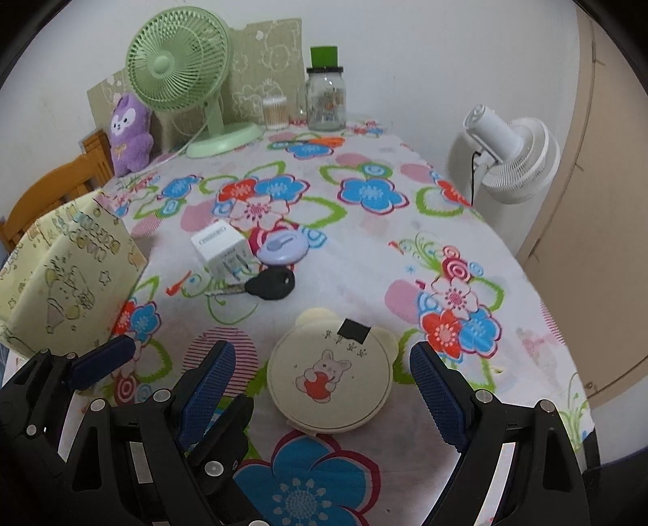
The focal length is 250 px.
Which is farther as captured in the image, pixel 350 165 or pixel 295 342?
pixel 350 165

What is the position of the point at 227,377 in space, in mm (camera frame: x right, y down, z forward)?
(-42, 45, 100)

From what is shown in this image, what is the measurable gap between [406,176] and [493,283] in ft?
0.625

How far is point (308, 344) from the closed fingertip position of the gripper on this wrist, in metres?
0.022

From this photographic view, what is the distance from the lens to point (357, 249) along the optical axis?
21.2 centimetres

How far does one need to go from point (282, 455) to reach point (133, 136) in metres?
0.646

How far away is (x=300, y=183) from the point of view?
29.4 cm

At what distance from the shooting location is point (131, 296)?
0.618ft

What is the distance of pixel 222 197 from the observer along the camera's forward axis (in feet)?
0.924

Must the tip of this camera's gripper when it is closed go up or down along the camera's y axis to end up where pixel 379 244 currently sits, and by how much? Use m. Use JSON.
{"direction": "up", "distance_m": 0.066}

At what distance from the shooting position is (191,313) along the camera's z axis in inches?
6.93

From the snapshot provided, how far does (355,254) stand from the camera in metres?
0.208

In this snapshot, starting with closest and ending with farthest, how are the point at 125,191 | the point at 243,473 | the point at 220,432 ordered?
the point at 220,432, the point at 243,473, the point at 125,191

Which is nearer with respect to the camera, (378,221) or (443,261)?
(443,261)

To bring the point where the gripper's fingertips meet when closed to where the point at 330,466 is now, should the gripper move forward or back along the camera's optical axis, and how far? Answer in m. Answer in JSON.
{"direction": "back", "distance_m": 0.023}

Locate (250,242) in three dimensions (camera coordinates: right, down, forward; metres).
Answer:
(-0.066, -0.032, 0.224)

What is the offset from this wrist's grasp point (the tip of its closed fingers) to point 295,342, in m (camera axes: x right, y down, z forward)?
(-0.018, 0.003, 0.021)

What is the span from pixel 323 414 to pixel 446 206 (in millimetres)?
249

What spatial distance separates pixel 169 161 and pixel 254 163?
250mm

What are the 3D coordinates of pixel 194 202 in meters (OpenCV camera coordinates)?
(-0.167, -0.098, 0.286)

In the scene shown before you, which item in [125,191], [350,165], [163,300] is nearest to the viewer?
[163,300]

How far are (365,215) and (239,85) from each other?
0.499 metres

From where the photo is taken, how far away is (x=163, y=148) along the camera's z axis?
19.80 inches

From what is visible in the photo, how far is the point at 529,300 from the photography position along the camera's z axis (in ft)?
0.540

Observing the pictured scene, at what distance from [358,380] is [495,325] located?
0.116 metres

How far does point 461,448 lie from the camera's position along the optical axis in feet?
0.183

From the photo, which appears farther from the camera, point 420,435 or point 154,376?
point 154,376
